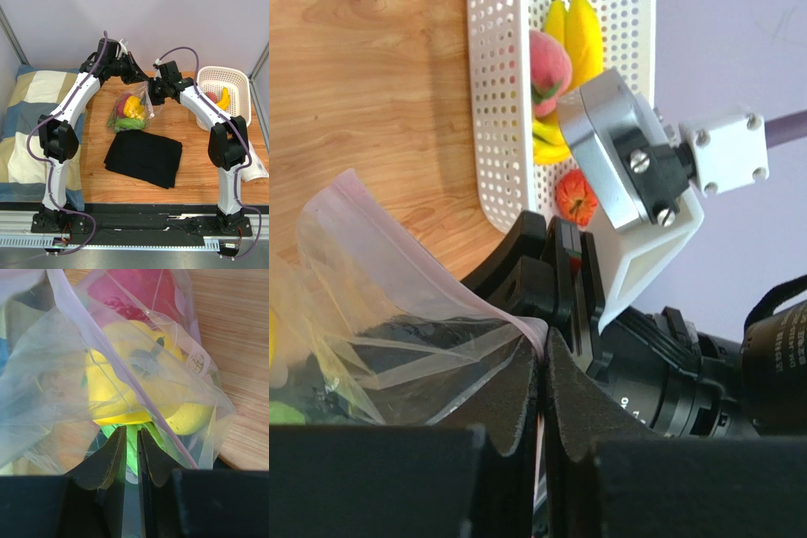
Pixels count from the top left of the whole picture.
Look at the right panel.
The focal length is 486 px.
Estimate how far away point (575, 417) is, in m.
0.08
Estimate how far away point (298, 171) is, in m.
0.33
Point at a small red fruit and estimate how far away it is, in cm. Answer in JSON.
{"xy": [577, 199], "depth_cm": 55.1}
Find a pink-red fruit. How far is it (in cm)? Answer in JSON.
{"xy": [548, 68], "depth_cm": 43.6}
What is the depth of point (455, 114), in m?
0.44
